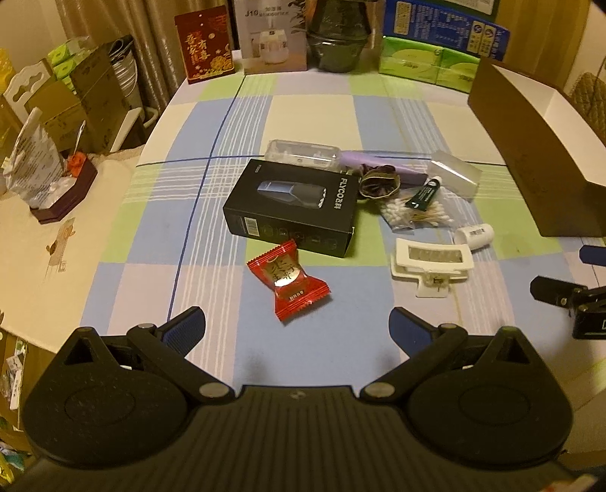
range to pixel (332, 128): 41.3 centimeters
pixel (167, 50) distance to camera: 117.5 centimeters
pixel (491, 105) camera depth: 38.5 centimeters
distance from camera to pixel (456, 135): 40.9 centimeters
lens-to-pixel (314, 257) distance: 29.1 centimeters
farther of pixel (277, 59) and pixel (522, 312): pixel (277, 59)
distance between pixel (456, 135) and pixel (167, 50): 153.0 centimeters
